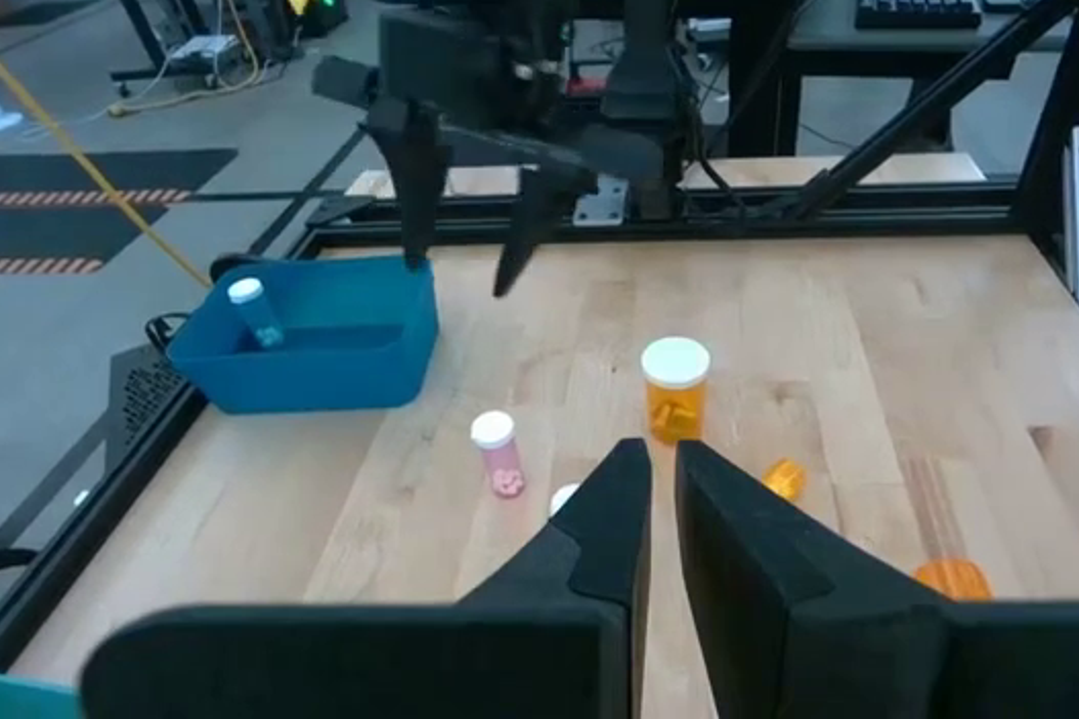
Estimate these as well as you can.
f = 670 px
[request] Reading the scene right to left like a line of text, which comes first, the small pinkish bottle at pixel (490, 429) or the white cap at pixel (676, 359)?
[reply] the white cap
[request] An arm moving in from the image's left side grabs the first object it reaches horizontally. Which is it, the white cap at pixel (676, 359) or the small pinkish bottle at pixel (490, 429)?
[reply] the small pinkish bottle
